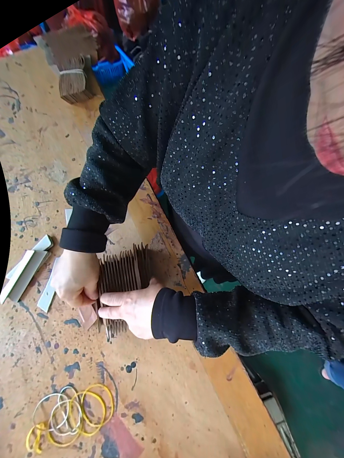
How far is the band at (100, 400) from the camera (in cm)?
30.8
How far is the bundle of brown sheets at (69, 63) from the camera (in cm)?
47.5
